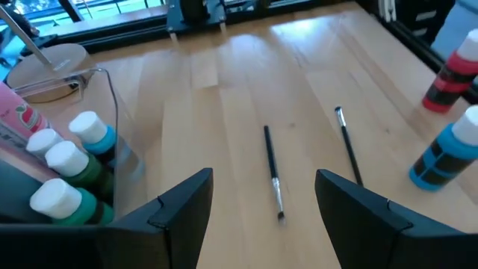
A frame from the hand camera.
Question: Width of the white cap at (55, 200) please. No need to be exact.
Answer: 3 centimeters.

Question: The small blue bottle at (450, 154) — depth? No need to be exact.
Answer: 21 centimeters.

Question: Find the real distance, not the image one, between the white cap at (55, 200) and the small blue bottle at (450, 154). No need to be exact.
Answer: 33 centimeters.

